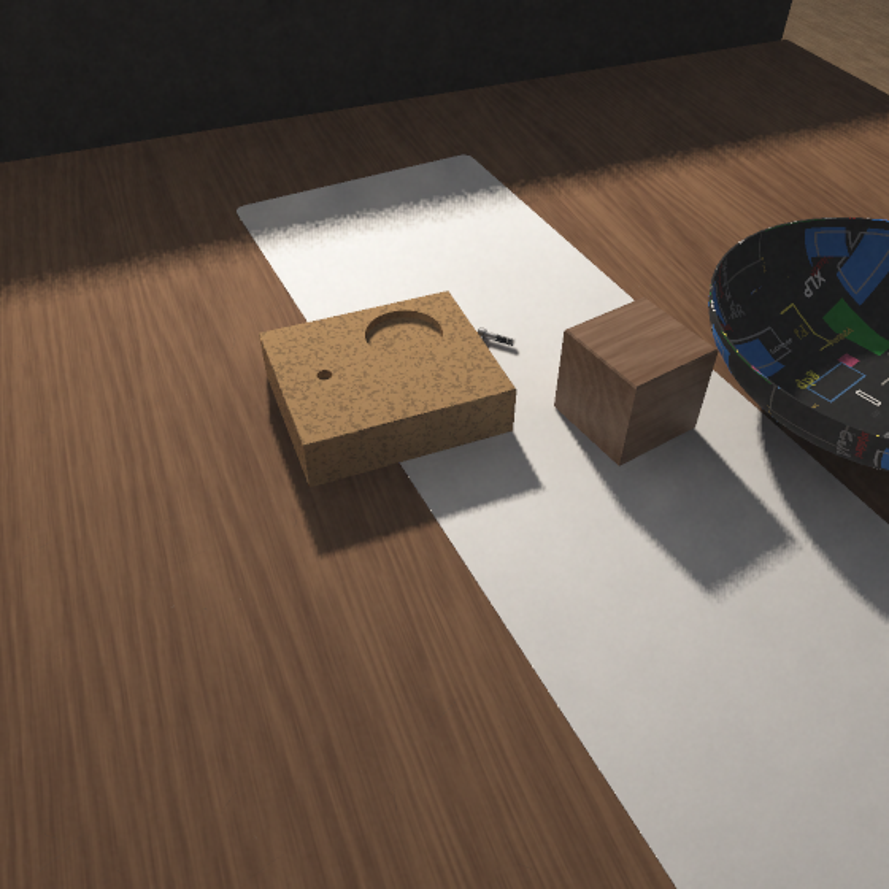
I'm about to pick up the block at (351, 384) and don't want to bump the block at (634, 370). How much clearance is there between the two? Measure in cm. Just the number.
3.2

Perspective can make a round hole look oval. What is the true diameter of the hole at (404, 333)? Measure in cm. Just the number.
4.8

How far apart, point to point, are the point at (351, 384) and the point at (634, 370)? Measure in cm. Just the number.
16.0

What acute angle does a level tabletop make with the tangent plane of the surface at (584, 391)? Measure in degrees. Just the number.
90

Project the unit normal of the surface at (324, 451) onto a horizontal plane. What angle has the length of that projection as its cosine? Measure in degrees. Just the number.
0

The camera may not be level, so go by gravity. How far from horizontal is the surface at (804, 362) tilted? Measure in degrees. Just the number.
0

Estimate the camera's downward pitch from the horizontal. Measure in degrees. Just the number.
45

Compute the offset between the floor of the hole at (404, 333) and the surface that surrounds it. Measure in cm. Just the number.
0.6

